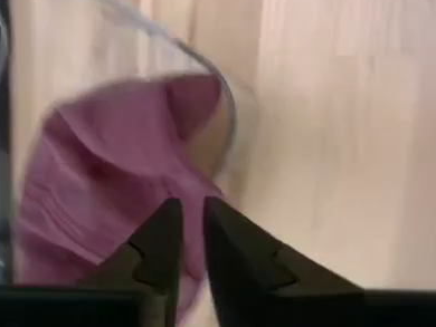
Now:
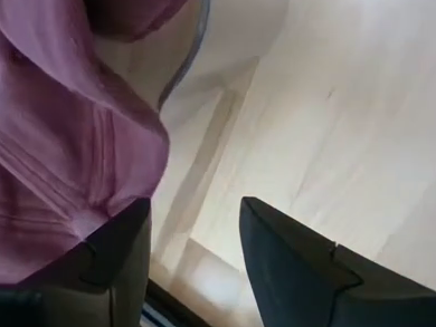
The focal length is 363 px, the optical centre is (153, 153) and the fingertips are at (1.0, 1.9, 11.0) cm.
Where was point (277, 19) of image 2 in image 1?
[255, 117]
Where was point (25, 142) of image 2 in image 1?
[115, 233]
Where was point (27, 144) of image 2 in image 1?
[117, 234]
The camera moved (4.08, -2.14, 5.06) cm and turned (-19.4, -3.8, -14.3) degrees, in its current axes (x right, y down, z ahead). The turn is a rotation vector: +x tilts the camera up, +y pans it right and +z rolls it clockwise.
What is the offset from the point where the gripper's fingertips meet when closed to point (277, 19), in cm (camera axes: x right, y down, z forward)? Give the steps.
Match in image 1: (255, 117)
Lens distortion: small
Without the rotation = (255, 117) rotated by (19.4, 3.8, 14.3) degrees = (314, 16)
Disparity in x = 314 - 277 = 37 px
Pixels from centre = 314 - 153 = 161 px
Depth = (focal length * move right - pixels from centre * move ahead) / disparity = (363 * 4.08 - 161 * 5.06) / 37 = (1481.04 - 814.66) / 37 = 666.38 / 37 = 18.0 cm
Right of the camera = (x - centre x) * depth / focal length = (277 - 153) * 18.0 / 363 = 6.1 cm
Down from the camera = (y - centre y) * depth / focal length = (19 - 153) * 18.0 / 363 = -6.6 cm
From the fingertips = (right, down, depth) - fingertips = (6.1, -6.6, 18.0) - (1.0, 1.9, 11.0) = (5.1, -8.5, 7.0) cm
Would closing now pinch that exact spot? no
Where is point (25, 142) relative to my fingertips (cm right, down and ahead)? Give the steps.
Match in image 1: (115, 233)
Lens distortion: small
Without the rotation = (115, 233) rotated by (19.4, 3.8, 14.3) degrees = (137, 101)
Disparity in x = 137 - 25 = 112 px
Pixels from centre = 137 - 153 = -16 px
Depth = (focal length * move right - pixels from centre * move ahead) / disparity = (363 * 4.08 - (-16) * 5.06) / 112 = (1481.04 - (-80.96)) / 112 = 1562 / 112 = 13.9 cm
Right of the camera = (x - centre x) * depth / focal length = (25 - 153) * 13.9 / 363 = -4.9 cm
Down from the camera = (y - centre y) * depth / focal length = (142 - 153) * 13.9 / 363 = -0.4 cm
From the fingertips = (right, down, depth) - fingertips = (-4.9, -0.4, 13.9) - (1.0, 1.9, 11.0) = (-5.9, -2.3, 2.9) cm
Would closing now pinch that exact spot? no
